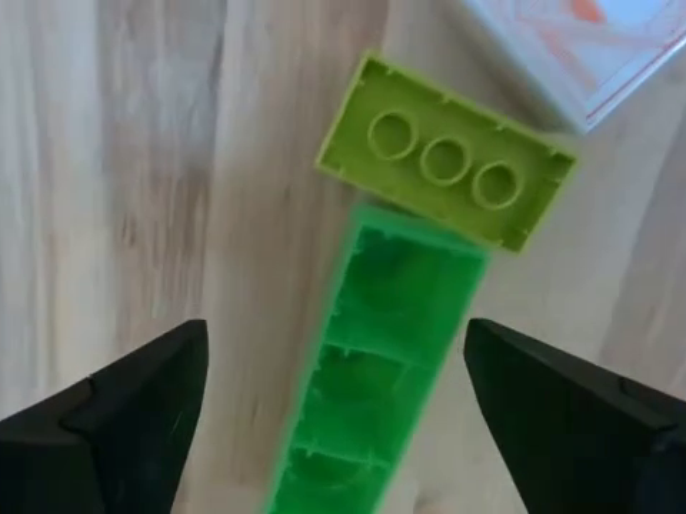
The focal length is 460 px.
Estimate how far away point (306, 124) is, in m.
0.133
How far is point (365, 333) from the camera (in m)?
0.130
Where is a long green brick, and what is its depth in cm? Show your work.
Location: (433, 152)
Opposite edges: (342, 110), (547, 206)
Size in the image = √((547 - 342)² + (206 - 110)²) = 226 px
Actual size ≈ 6.1 cm
Depth = focal length · actual size / size in the image = 460 · 6.1 / 226 = 12.4 cm
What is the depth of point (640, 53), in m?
0.108
